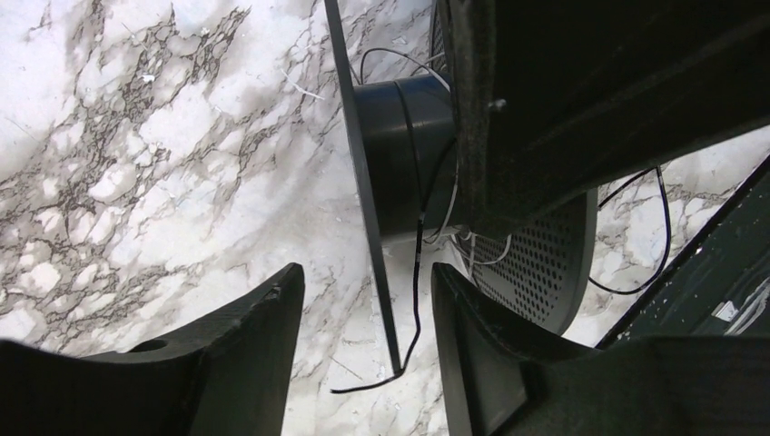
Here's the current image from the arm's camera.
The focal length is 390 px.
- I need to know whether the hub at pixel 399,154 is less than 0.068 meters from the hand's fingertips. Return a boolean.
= true
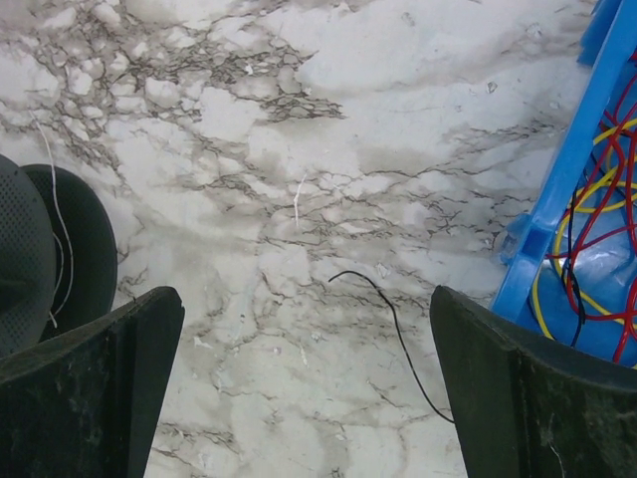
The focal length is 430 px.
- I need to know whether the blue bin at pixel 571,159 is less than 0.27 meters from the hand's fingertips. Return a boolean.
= true
